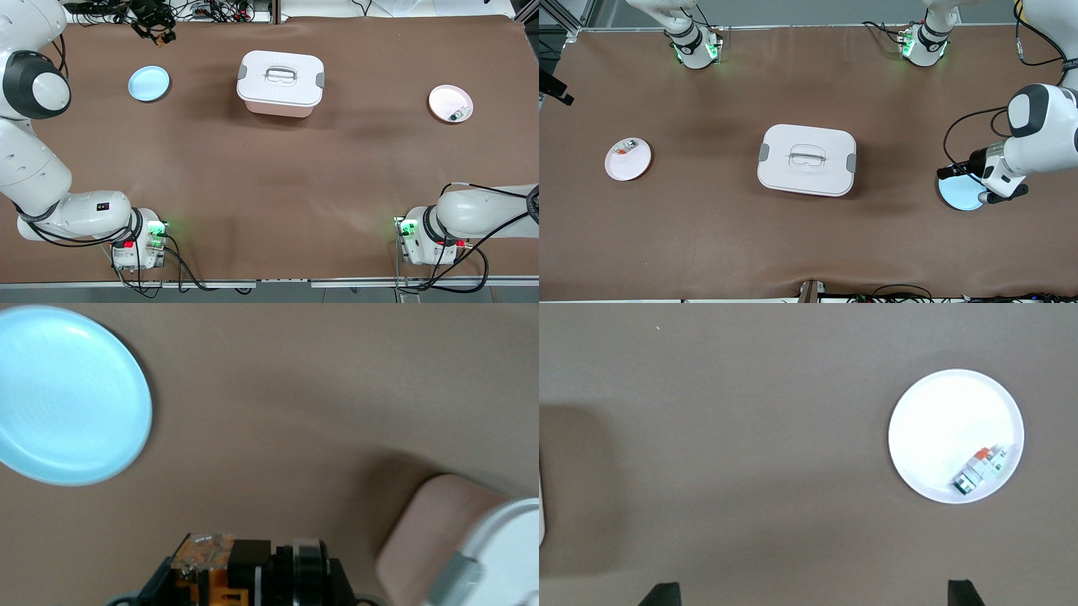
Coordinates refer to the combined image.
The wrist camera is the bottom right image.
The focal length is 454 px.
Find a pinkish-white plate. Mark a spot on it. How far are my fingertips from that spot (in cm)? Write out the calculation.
Where the fingertips would meet: pixel (814, 590), depth ≈ 16.4 cm
Pinkish-white plate: pixel (941, 423), depth ≈ 63.0 cm
Forward = object depth - fingertip depth = 63.0 - 16.4 = 46.6 cm
Right of the fingertips ≈ 14.6 cm
Down from the fingertips ≈ -6.2 cm
Straight-line distance = √(forward² + right² + down²) = √(46.6² + 14.6² + (-6.2)²) = 49.2 cm
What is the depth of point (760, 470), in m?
0.649
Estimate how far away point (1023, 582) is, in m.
0.645
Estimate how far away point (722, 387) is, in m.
0.643
